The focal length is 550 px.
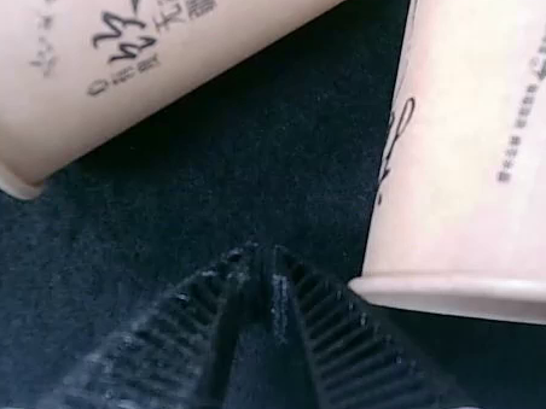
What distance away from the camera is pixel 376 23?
0.152 metres

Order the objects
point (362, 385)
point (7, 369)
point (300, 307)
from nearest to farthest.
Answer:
1. point (362, 385)
2. point (300, 307)
3. point (7, 369)

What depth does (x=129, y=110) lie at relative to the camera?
109 mm

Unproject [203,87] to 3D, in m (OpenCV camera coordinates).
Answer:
(-0.019, -0.031, 0.146)

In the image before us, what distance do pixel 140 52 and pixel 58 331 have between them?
7.5 centimetres

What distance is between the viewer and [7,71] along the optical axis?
9.0 centimetres

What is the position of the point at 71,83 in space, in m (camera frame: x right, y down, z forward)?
(-0.035, -0.021, 0.096)

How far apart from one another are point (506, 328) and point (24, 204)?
13.0cm

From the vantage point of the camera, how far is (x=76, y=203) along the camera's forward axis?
5.51 inches

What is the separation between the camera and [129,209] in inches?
5.56

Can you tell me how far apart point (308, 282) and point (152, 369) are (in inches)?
1.52

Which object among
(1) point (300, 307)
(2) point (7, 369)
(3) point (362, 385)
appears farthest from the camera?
(2) point (7, 369)

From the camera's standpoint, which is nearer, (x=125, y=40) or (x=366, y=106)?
(x=125, y=40)

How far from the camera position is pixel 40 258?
138 millimetres

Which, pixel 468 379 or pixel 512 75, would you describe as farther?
pixel 468 379

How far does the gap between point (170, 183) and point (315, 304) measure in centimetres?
5.4

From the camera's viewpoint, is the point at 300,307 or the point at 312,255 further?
the point at 312,255

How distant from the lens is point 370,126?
0.150 metres

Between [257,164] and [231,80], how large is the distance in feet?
0.079

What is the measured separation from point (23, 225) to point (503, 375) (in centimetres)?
13.1

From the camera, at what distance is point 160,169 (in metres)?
0.143

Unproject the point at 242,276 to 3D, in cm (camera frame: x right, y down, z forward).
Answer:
(-0.7, 1.6, 11.9)

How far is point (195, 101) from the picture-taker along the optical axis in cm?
14.5
